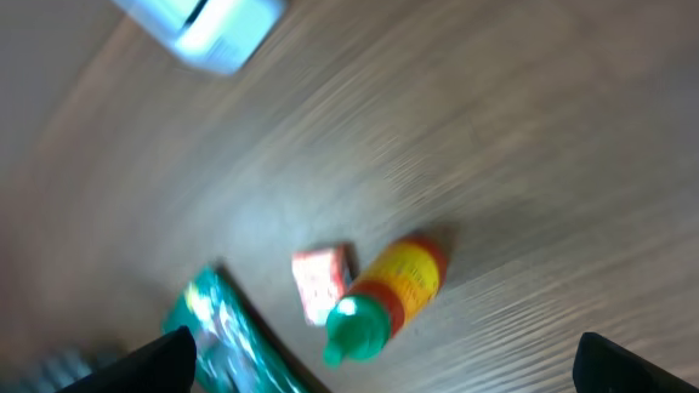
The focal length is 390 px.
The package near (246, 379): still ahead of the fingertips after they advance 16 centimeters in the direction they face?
yes

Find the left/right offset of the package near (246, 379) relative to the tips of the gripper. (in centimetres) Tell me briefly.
From here, 16.4 centimeters left.

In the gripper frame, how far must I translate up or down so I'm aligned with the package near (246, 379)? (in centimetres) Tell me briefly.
Moving 30.7 centimeters down aligns it.

